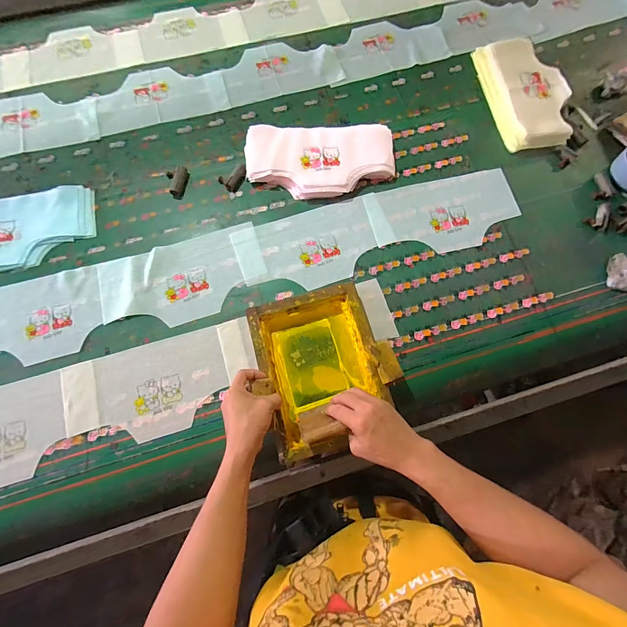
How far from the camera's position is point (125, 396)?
0.556m

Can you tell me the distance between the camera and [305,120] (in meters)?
0.746

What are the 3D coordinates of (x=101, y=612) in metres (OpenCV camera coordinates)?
(-0.885, 1.247, 1.327)

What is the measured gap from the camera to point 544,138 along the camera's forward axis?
68.0 centimetres

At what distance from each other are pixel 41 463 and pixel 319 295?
53.9 cm

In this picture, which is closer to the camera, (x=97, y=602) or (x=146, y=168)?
(x=146, y=168)

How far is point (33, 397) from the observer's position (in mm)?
549

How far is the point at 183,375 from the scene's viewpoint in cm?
57.2

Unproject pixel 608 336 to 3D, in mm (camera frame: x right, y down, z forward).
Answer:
(574, 45, 619)

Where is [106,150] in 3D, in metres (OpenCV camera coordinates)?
(-0.468, -0.370, 0.719)

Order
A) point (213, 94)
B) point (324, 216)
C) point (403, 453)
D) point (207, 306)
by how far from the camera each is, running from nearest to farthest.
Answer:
point (403, 453), point (207, 306), point (324, 216), point (213, 94)

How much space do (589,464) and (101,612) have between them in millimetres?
2119

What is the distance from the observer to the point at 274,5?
2.781ft

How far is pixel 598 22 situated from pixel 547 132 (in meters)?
0.475

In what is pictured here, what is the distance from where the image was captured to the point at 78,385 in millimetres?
563

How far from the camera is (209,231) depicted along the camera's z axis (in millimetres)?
663

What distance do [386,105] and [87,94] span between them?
726 millimetres

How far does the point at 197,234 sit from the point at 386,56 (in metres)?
0.652

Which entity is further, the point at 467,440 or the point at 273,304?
the point at 467,440

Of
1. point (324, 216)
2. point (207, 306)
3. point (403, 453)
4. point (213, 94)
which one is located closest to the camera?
point (403, 453)

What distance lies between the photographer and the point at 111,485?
513mm

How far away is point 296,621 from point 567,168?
93.1cm

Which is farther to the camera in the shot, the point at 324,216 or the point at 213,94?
the point at 213,94
